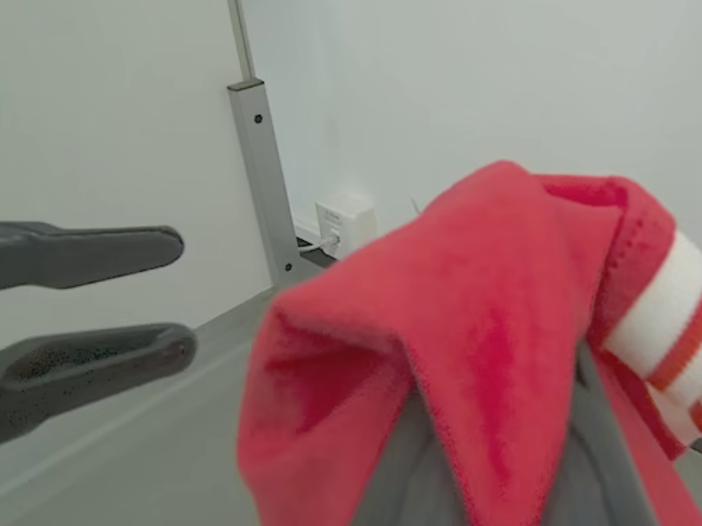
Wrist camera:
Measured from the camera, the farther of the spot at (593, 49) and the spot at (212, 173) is the spot at (212, 173).
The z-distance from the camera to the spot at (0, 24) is 66 cm.
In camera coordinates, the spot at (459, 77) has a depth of 66 cm.
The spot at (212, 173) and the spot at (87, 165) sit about 14 cm from each other.
